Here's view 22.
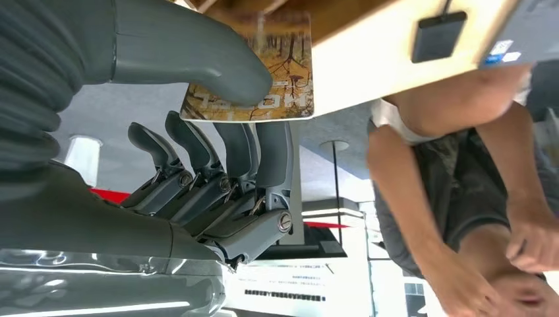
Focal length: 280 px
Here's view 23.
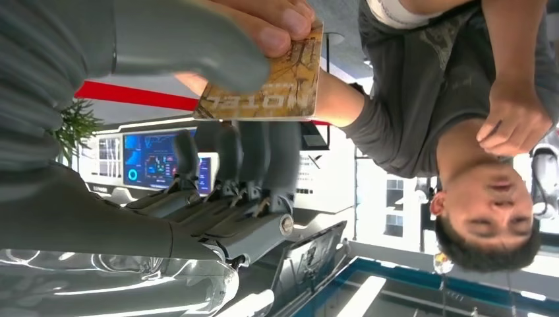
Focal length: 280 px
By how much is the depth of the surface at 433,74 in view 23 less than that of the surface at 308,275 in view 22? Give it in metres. 2.3m.
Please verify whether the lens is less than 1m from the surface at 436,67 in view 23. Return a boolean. True
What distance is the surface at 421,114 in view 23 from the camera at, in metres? 0.6m.
